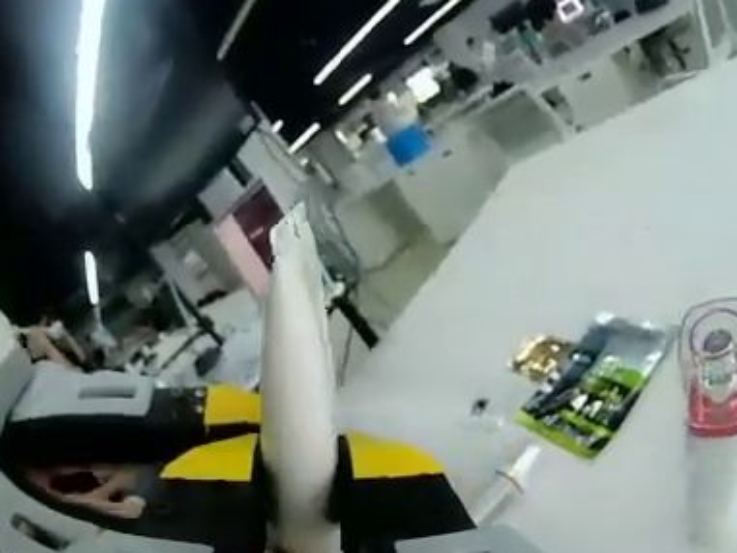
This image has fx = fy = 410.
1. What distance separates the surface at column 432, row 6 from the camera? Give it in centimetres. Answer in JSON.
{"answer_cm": 449.2}
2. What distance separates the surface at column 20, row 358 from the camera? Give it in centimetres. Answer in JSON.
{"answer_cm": 11.9}
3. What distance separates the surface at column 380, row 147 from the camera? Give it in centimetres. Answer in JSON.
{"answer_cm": 349.1}
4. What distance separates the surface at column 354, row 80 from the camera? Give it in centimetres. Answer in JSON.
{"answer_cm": 514.5}
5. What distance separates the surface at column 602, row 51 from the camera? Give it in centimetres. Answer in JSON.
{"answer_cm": 188.1}
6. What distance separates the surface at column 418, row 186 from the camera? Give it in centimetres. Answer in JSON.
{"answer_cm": 308.8}
